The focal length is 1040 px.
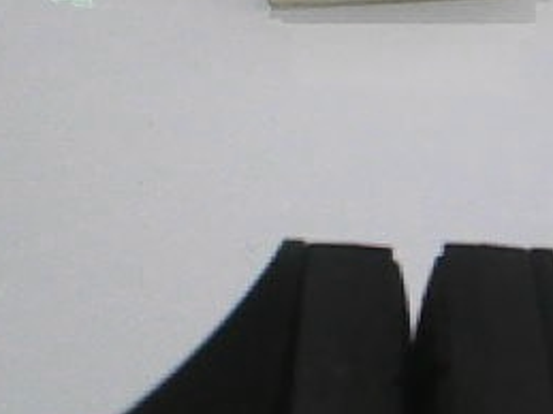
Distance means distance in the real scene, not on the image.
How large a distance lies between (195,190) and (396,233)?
0.098 meters

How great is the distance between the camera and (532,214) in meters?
0.425

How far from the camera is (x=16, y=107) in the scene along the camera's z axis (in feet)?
1.857

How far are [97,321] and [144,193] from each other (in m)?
0.084

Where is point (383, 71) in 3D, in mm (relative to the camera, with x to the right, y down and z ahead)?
(55, -71, 546)

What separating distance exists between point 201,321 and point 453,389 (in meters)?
0.318

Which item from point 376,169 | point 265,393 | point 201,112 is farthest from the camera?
point 201,112

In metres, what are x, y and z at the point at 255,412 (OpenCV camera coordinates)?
(-0.001, 0.016, 0.085)

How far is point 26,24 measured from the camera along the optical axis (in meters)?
0.657

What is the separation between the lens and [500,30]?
0.569m

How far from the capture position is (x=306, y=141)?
497 mm

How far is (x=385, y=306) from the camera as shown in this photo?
0.105m

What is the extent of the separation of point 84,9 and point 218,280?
307 mm

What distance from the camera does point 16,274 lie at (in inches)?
17.49

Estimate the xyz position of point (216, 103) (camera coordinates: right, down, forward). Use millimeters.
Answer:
(-31, -53, 541)

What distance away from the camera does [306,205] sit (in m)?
0.454

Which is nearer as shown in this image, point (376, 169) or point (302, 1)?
point (376, 169)

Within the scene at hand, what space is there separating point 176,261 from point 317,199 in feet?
0.214

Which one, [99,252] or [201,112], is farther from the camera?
[201,112]

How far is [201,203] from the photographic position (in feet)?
1.533

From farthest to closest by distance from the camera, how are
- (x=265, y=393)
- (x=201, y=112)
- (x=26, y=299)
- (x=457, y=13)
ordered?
(x=457, y=13)
(x=201, y=112)
(x=26, y=299)
(x=265, y=393)

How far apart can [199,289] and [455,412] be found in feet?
1.100

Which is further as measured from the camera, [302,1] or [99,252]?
[302,1]
